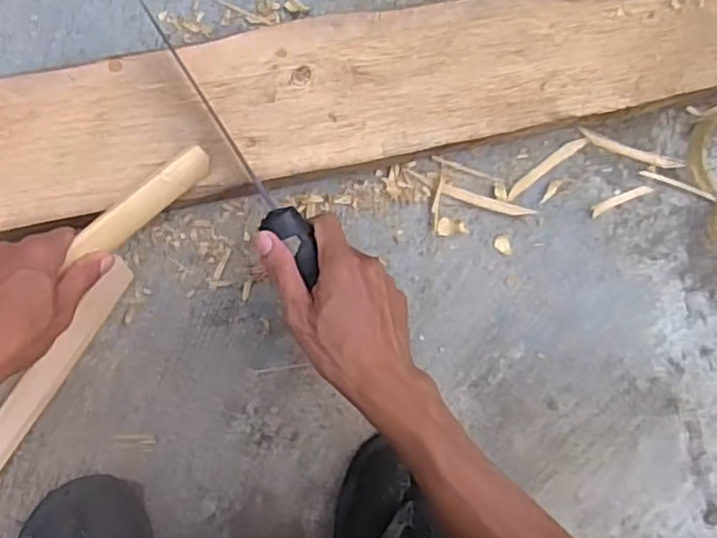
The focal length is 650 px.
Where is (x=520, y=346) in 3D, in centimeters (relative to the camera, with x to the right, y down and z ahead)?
(13.5, 6.7, 60.0)

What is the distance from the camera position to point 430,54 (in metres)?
0.53

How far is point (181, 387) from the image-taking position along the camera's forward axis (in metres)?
0.52

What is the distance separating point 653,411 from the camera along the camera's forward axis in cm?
62.3

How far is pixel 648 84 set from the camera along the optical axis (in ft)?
1.91

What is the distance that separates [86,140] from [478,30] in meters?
0.32

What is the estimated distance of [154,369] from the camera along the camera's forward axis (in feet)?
1.68

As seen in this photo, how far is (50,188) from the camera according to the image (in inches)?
17.67

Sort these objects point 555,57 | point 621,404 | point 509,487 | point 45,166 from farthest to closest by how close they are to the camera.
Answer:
point 621,404, point 555,57, point 45,166, point 509,487

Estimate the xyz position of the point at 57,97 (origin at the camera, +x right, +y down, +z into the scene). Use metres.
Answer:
(-0.227, -0.129, 0.455)

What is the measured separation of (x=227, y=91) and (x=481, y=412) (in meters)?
0.34

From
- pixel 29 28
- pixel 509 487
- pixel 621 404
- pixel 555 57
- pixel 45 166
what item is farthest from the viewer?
pixel 621 404

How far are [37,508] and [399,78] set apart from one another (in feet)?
1.44

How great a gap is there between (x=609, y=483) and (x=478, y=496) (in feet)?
0.88

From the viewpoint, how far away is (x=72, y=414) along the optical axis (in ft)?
1.61

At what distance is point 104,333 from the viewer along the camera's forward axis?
0.50 metres

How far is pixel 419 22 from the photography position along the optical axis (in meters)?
0.53

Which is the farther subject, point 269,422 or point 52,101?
point 269,422

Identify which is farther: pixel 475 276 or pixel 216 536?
pixel 475 276

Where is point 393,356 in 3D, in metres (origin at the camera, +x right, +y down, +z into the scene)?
(0.020, 0.059, 0.447)

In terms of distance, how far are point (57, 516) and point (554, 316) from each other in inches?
17.56

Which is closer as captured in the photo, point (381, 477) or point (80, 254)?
point (80, 254)

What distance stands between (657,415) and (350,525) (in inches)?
11.50
